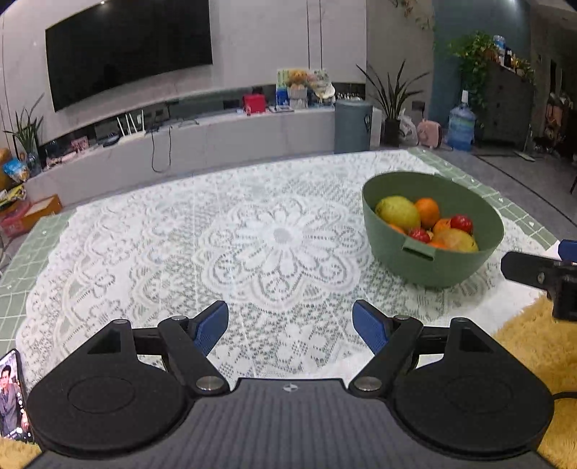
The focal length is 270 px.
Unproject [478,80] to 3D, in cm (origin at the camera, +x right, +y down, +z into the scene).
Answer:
(186.7, -159.2, 181.7)

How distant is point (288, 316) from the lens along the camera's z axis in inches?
11.10

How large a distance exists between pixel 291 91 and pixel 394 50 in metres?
1.03

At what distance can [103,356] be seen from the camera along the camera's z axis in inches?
2.41

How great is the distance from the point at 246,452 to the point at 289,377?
20.5cm

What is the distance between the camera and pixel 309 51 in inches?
64.79

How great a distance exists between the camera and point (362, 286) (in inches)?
12.32

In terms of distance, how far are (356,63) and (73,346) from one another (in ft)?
7.67

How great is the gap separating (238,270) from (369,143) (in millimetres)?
1648

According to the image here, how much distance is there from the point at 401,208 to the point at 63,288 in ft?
1.71

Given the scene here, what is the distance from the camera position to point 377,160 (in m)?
0.64

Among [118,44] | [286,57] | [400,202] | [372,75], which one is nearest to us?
[400,202]

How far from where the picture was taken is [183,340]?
0.08 m

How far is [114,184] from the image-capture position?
1550 mm

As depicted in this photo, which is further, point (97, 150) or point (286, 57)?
point (286, 57)

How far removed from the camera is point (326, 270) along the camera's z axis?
33.7cm

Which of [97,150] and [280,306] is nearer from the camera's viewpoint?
[280,306]

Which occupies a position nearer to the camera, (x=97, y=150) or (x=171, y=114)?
(x=97, y=150)

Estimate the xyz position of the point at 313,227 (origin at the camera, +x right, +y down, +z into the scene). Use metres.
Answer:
(0.037, -0.020, 0.411)

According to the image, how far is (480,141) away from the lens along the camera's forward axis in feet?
7.10

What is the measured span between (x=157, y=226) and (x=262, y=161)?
1.46 metres

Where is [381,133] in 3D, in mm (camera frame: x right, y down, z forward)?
(752, -876, 1990)

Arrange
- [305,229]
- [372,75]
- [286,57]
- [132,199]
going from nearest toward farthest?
[305,229], [132,199], [286,57], [372,75]
